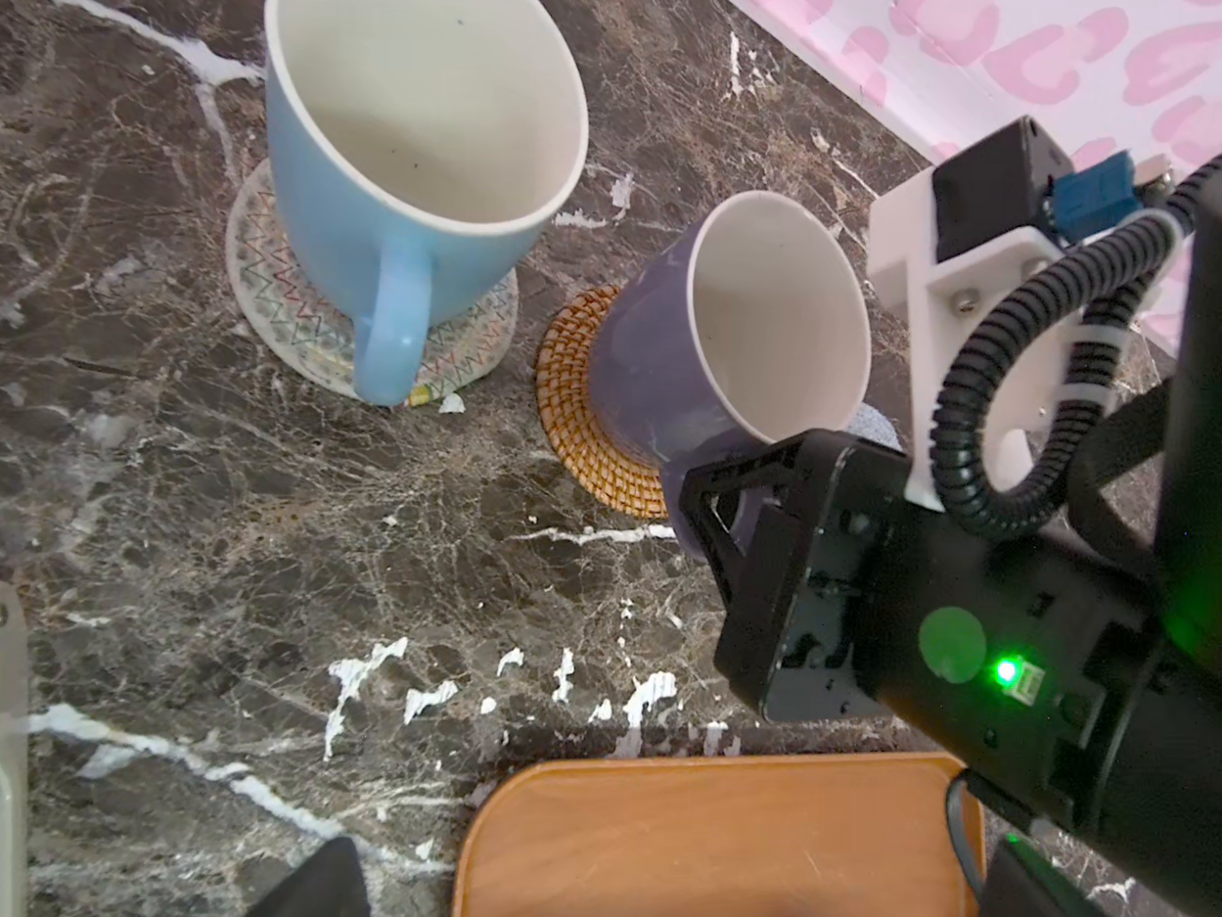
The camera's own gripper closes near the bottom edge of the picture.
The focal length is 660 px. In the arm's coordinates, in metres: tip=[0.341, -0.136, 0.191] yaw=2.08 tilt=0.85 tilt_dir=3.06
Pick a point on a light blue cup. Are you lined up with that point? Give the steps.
Light blue cup: at (454, 33)
Spot straight below the gripper: (398, 742)
Offset right in the picture ≈ -0.018 m, after correcting for the viewing angle (in raw pixels, the point is right of the landing spot)
Offset up in the picture ≈ 0.204 m
Picture right, in the arm's axes = (cos(yaw), sin(yaw)) = (cos(2.08), sin(2.08)) = (-0.487, 0.873)
Picture up, in the arm's axes = (-sin(yaw), cos(yaw)) = (-0.873, -0.487)
Move = offset right * picture right + offset up * picture up = -0.018 * (-0.487, 0.873) + 0.204 * (-0.873, -0.487) = (-0.169, -0.115) m
Goal = tip + move = (0.341, -0.136) + (-0.169, -0.115) = (0.172, -0.251) m
Length of the move = sqrt((-0.169)^2 + (-0.115)^2) = 0.204 m
Lined up (within 0.02 m)? 0.204 >= 0.02, so no
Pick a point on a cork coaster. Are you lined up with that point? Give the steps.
Cork coaster: at (624, 482)
Spot straight below the gripper: (398, 742)
Offset right in the picture ≈ 0.089 m
Offset up in the picture ≈ 0.102 m
Picture right, in the arm's axes = (cos(yaw), sin(yaw)) = (cos(2.08), sin(2.08)) = (-0.487, 0.873)
Picture up, in the arm's axes = (-sin(yaw), cos(yaw)) = (-0.873, -0.487)
Move = offset right * picture right + offset up * picture up = 0.089 * (-0.487, 0.873) + 0.102 * (-0.873, -0.487) = (-0.132, 0.028) m
Goal = tip + move = (0.341, -0.136) + (-0.132, 0.028) = (0.209, -0.108) m
Length of the move = sqrt((-0.132)^2 + 0.028^2) = 0.135 m
Lined up (within 0.02 m)? 0.135 >= 0.02, so no
